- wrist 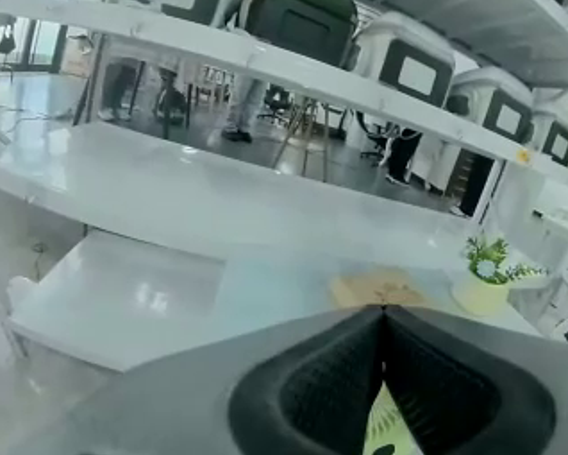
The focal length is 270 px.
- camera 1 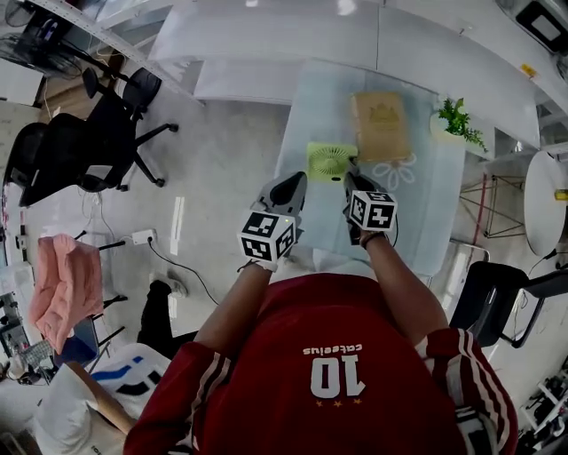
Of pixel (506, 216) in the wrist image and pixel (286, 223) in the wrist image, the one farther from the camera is pixel (506, 216) in the wrist image.
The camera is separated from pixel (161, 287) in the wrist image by forty-nine centimetres.
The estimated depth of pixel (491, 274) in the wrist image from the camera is forty-three centimetres.
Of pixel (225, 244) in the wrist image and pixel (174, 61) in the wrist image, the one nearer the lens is pixel (225, 244) in the wrist image.
